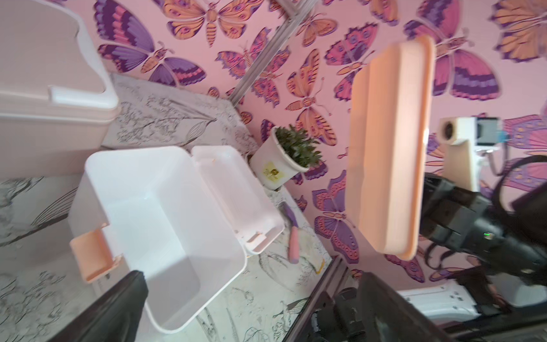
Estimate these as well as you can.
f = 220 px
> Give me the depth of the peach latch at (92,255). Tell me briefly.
About 8.3 inches from the camera.
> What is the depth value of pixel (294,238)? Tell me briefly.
Around 25.4 inches.
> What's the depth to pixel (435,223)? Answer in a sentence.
Pixel (435,223) sits about 10.8 inches away.
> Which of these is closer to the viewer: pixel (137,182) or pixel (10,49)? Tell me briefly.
Going with pixel (10,49).
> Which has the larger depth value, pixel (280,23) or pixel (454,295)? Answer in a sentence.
Pixel (280,23) is farther.
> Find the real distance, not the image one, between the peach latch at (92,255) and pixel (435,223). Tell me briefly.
Looks like 14.9 inches.
